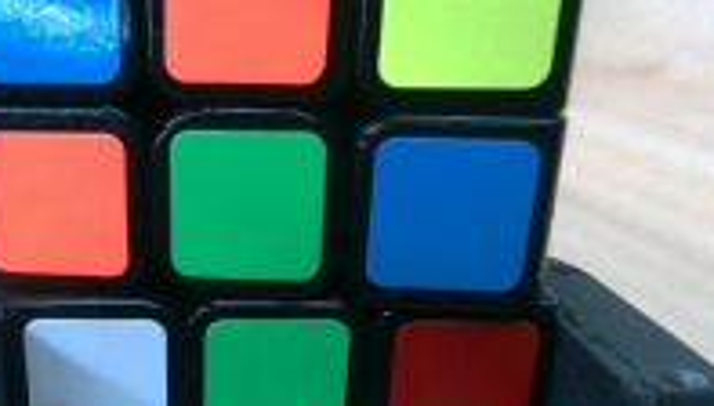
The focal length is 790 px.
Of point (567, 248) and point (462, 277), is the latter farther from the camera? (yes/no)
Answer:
no
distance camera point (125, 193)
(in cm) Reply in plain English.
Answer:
In this image, the depth of point (125, 193) is roughly 7.5cm.
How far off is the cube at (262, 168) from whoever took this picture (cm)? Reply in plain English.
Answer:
The image puts the cube at (262, 168) at a depth of 7.6cm.
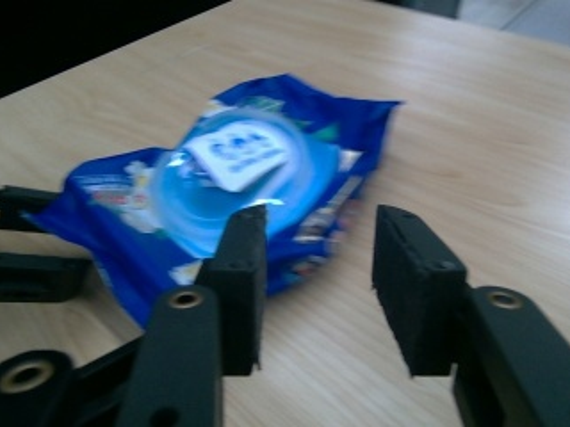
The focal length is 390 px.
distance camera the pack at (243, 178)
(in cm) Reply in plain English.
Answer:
In this image, the depth of the pack at (243, 178) is roughly 20.8cm.
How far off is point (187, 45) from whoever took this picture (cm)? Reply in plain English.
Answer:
The image puts point (187, 45) at a depth of 42.3cm.
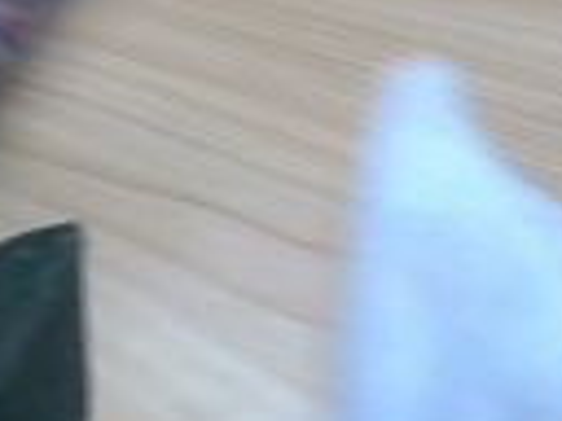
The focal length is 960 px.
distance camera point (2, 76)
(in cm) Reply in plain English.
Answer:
In this image, the depth of point (2, 76) is roughly 25.2cm.
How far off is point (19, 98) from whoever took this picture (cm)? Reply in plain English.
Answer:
The image puts point (19, 98) at a depth of 24.5cm.
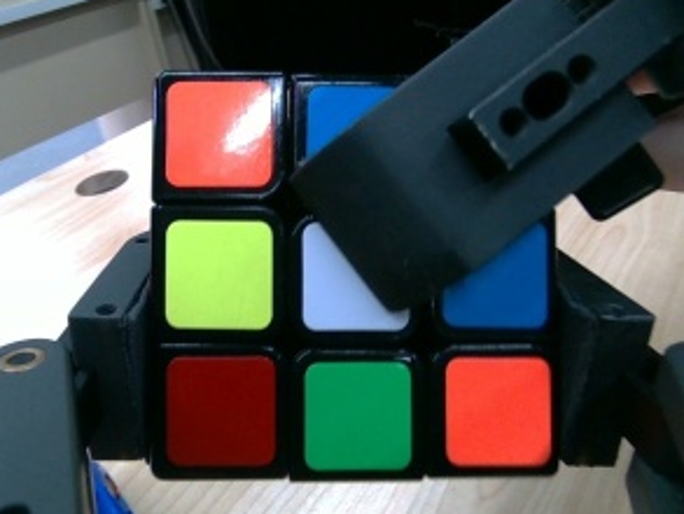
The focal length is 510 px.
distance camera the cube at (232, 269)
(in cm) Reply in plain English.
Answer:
In this image, the depth of the cube at (232, 269) is roughly 7.4cm.
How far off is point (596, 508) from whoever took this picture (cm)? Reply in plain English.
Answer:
The image puts point (596, 508) at a depth of 18.7cm.
